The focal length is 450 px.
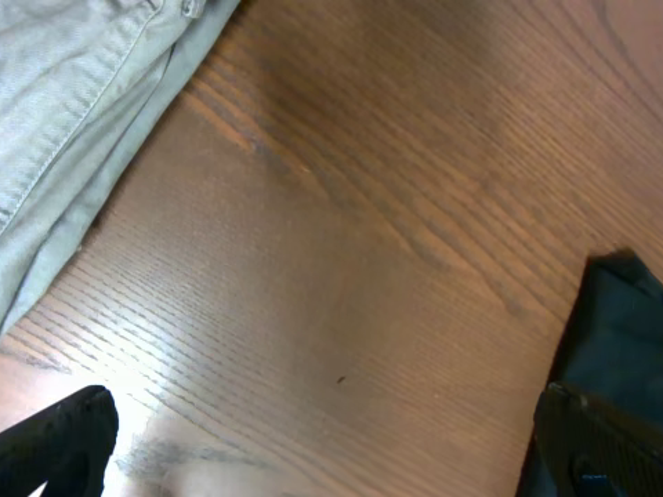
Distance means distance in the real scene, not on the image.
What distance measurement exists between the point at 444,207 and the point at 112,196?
0.740 ft

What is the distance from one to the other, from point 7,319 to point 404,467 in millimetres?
284

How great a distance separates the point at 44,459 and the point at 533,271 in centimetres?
34.6

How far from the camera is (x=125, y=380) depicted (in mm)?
292

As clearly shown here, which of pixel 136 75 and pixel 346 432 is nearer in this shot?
pixel 136 75

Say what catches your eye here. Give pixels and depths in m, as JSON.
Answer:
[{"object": "khaki trousers", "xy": [7, 124], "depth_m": 0.212}]

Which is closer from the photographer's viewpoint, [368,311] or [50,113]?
[50,113]

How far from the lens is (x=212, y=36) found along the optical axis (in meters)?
0.26

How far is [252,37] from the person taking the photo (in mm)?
290

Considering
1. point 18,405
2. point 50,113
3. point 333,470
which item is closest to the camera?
point 50,113

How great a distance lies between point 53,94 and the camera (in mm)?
213

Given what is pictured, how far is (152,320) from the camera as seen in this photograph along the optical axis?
0.29m

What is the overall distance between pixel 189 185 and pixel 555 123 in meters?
0.27

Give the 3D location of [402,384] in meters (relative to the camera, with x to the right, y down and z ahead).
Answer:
(0.053, 0.101, 0.335)

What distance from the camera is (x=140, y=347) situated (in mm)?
293

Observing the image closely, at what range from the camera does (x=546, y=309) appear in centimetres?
35.5

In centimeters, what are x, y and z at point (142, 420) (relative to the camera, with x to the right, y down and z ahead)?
(-12.6, 11.5, 29.7)

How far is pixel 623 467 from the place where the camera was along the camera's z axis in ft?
0.23
